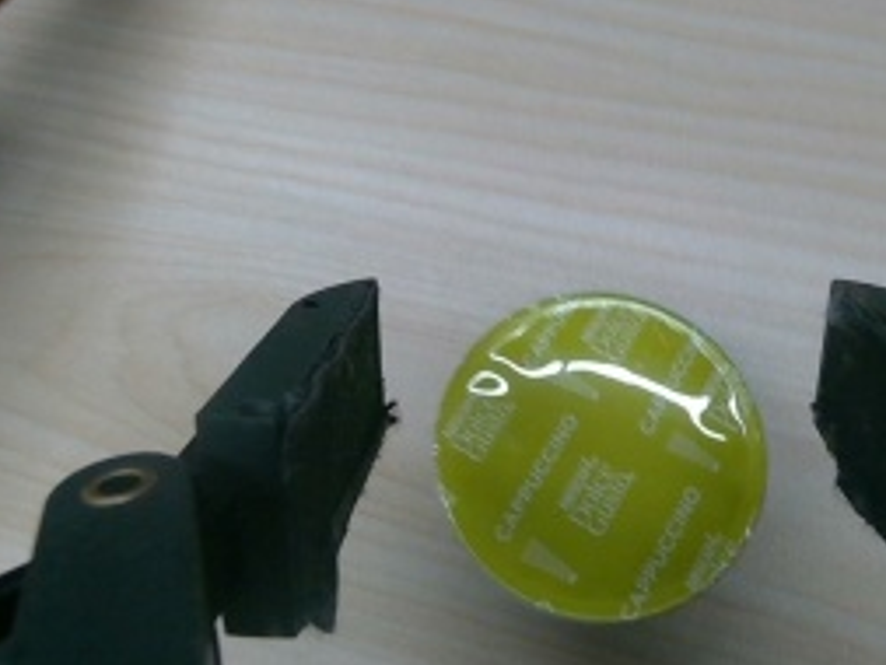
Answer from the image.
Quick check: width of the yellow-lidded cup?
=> 0.051 metres
